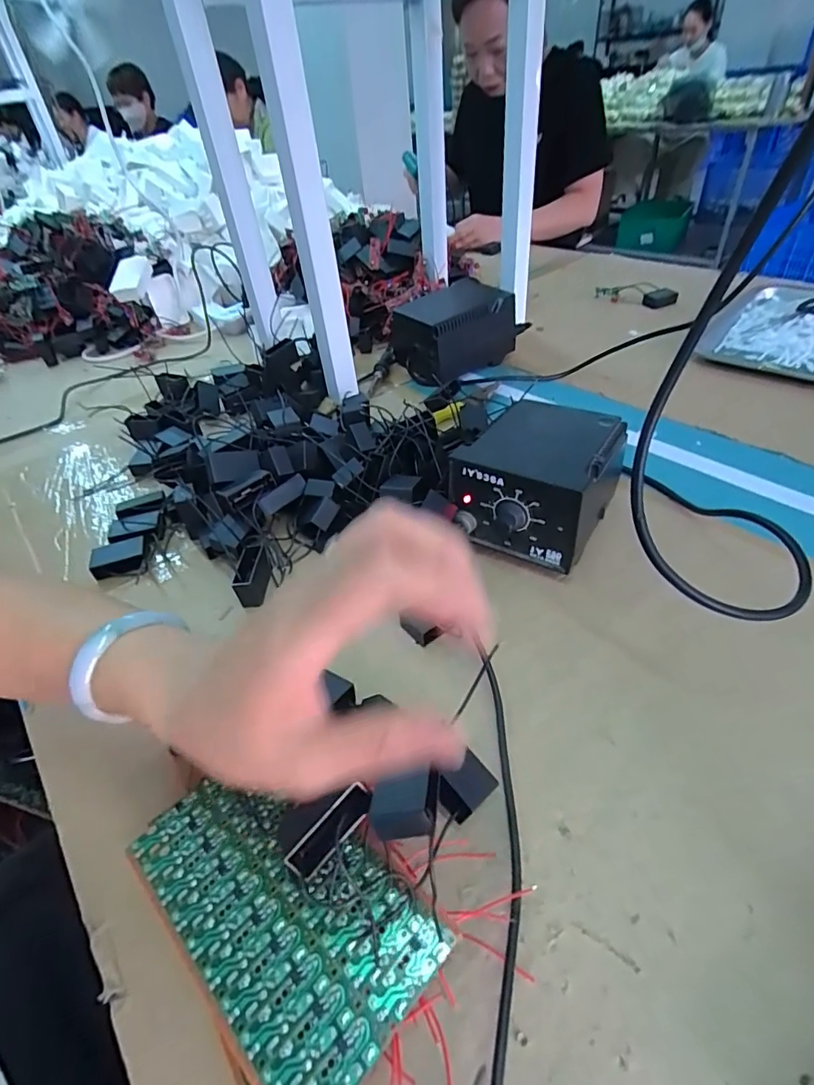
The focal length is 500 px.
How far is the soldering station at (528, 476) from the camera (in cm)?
44.6
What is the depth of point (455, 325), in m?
0.693
